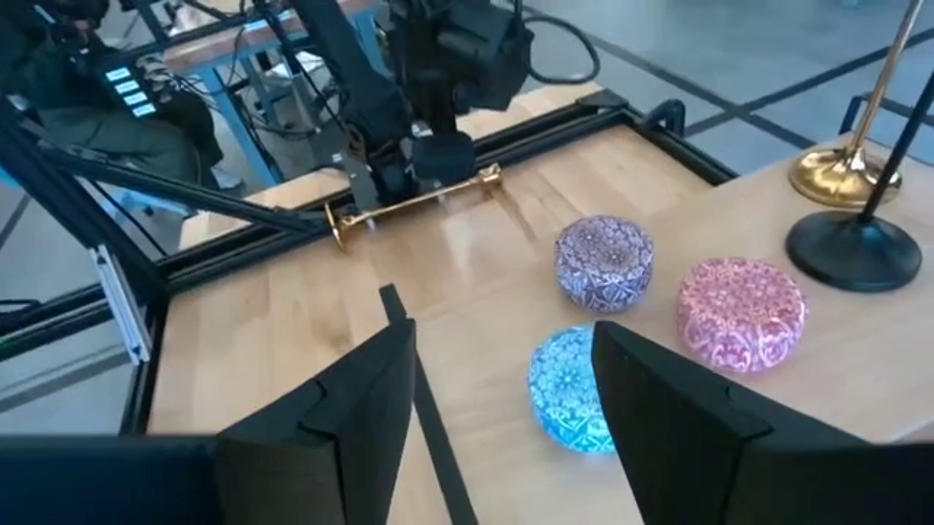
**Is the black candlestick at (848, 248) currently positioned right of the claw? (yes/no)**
Yes.

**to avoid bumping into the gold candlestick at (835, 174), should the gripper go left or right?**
Left.

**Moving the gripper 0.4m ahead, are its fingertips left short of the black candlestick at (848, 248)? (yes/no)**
No.

